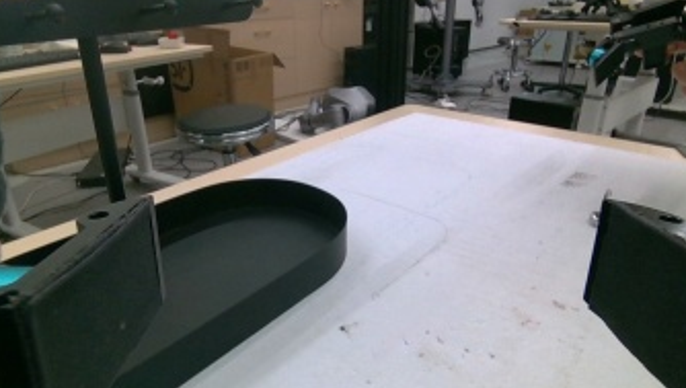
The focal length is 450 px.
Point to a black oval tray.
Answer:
[305, 243]

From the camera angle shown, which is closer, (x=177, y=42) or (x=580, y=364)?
(x=580, y=364)

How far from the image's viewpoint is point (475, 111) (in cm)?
327.7

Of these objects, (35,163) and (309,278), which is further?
(35,163)

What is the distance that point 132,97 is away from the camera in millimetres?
1829

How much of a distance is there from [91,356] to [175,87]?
8.495 feet

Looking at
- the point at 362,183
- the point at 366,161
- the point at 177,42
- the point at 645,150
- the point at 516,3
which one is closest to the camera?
the point at 362,183

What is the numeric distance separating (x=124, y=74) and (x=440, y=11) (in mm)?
2863

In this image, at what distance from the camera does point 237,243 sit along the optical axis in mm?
369

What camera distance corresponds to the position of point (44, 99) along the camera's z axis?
5.929ft

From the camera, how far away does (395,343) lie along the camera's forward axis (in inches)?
10.55

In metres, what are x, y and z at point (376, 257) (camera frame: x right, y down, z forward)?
(0.026, 0.050, 0.354)

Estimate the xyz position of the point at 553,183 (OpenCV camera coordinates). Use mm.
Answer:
(229, -11, 491)

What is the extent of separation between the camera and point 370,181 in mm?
491

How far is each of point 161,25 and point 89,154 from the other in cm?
233.6

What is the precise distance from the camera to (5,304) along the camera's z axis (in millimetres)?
51

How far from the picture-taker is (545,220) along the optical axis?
0.41 metres

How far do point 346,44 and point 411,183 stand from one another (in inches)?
128.59
